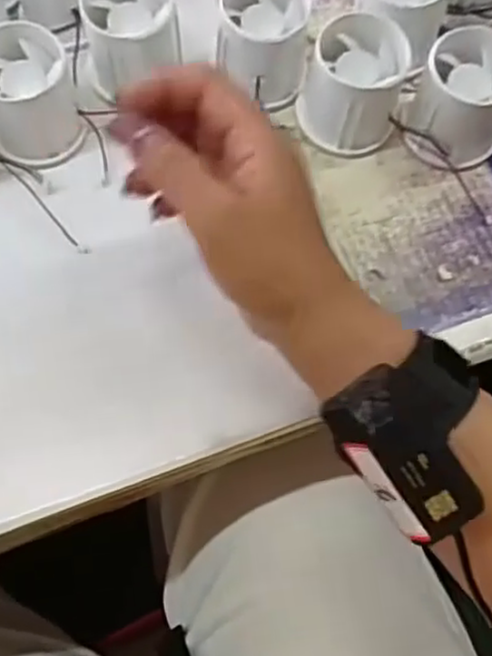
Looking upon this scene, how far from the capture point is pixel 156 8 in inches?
16.21

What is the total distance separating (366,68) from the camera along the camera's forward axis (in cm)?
41.2

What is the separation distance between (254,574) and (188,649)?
7.1cm

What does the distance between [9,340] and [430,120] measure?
261mm

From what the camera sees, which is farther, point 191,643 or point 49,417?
point 191,643

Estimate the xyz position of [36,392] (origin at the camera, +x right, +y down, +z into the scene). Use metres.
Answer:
(-0.114, 0.036, 0.373)

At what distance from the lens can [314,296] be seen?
0.289 meters

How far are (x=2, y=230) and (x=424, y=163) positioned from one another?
24.7 cm

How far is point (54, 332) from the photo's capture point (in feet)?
1.252

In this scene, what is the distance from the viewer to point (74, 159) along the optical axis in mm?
416

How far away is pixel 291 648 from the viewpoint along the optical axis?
16.41 inches

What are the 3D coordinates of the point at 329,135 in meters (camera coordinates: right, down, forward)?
(0.047, -0.107, 0.421)

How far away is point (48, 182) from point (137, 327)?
100 mm

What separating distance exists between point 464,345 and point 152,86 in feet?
0.678

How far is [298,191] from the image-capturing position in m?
0.299

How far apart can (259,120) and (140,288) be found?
0.406 feet

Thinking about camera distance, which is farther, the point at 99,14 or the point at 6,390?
the point at 99,14

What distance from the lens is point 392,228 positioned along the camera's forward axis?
1.354ft

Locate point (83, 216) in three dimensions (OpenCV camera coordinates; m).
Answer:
(-0.092, -0.060, 0.402)

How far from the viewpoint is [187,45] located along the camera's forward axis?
1.460ft
